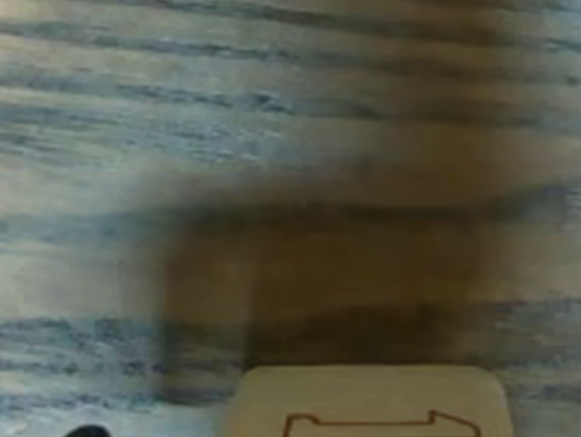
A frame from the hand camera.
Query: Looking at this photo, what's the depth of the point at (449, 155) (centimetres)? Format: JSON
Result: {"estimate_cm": 10.4}
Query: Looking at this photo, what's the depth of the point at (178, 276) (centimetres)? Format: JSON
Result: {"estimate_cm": 11.1}
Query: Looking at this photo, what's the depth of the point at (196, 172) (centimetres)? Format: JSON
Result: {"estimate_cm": 10.8}
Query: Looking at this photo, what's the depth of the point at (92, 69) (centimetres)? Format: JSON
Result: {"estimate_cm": 10.7}
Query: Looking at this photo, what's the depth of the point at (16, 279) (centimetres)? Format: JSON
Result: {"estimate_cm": 11.4}
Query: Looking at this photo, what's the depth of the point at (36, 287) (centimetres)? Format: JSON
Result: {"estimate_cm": 11.4}
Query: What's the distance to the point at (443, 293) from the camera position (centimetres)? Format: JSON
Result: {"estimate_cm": 10.8}
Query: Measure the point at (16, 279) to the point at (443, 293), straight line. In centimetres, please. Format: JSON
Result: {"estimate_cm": 4.9}
